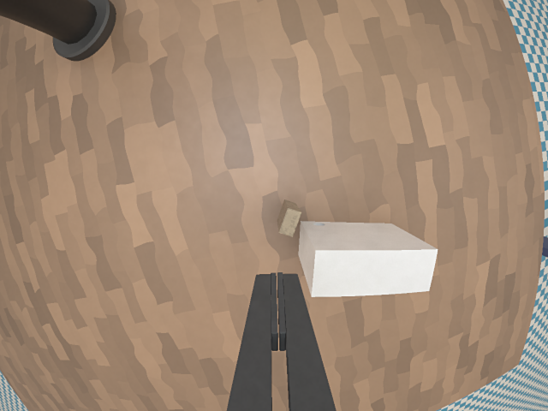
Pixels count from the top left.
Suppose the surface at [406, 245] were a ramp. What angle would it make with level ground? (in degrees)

90°

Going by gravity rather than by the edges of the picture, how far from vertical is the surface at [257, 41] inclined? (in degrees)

90°

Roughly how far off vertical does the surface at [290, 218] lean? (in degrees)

89°

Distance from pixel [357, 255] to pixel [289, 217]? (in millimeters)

67 mm

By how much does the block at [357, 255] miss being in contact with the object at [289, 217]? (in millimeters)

11 mm

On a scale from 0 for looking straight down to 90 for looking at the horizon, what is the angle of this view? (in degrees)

9°

